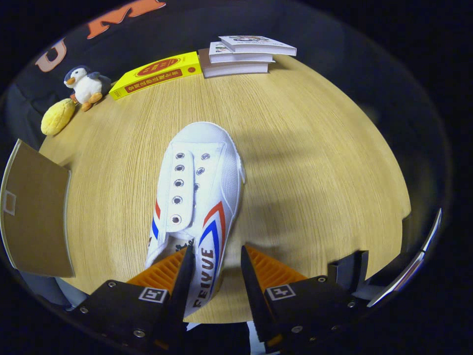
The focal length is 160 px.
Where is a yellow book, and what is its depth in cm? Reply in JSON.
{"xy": [156, 74], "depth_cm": 30.2}
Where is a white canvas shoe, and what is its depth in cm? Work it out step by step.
Pixel: (198, 182)
Opposite edges: (153, 210), (233, 227)
Size in the image = √((233 - 153)² + (227 - 210)²) = 82 px
Actual size ≈ 7.1 cm
Distance from the camera = focal length × actual size / size in the image = 160 × 7.1 / 82 = 13.9 cm
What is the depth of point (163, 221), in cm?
12.7
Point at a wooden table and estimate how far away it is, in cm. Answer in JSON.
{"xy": [311, 162], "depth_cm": 18.4}
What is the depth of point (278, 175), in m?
0.19
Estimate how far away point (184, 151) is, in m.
0.16
